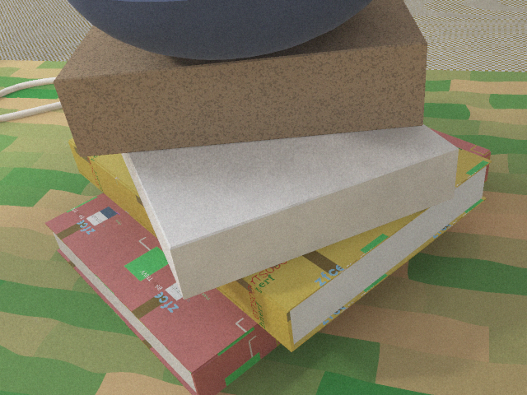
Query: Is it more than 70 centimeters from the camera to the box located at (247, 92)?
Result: no
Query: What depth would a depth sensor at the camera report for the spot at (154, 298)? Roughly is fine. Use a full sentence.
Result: As far as I can tell, the spot at (154, 298) is 31 centimeters from the camera.
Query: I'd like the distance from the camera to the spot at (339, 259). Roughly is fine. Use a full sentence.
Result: Along the camera's viewing axis, the spot at (339, 259) is 28 centimeters out.
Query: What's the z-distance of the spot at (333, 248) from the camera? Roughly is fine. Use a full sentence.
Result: The spot at (333, 248) appears at a camera distance of 29 centimeters.
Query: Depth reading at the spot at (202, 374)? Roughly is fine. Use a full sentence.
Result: Along the camera's viewing axis, the spot at (202, 374) is 28 centimeters out.
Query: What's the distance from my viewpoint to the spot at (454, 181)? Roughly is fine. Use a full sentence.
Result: From where the picture was taken, the spot at (454, 181) is about 30 centimeters away.
